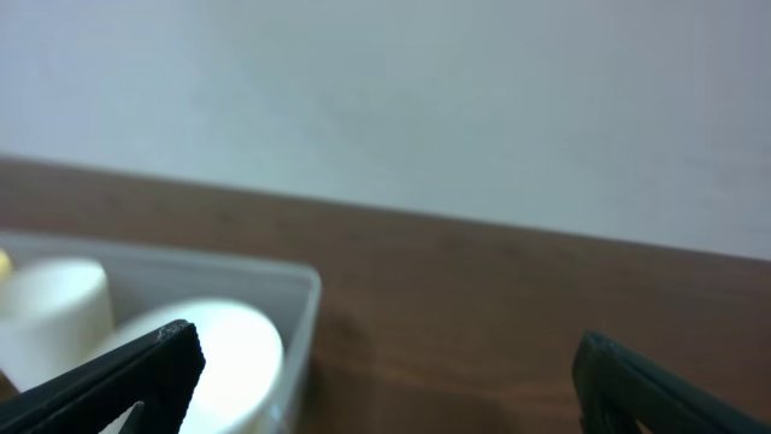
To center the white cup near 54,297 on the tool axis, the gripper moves 23 cm left and 10 cm down.
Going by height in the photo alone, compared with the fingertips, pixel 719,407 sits lower.
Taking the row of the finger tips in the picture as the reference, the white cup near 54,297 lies above it.
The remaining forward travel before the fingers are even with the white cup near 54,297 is 15 cm.
